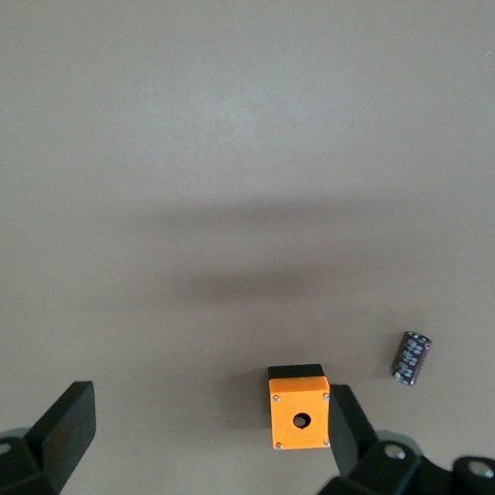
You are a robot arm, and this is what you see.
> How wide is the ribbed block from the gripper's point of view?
Close to 34 millimeters.
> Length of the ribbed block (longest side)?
Estimated 67 millimeters.
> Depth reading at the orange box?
I'd say 490 millimeters.
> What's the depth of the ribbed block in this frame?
Somewhere near 504 millimeters.
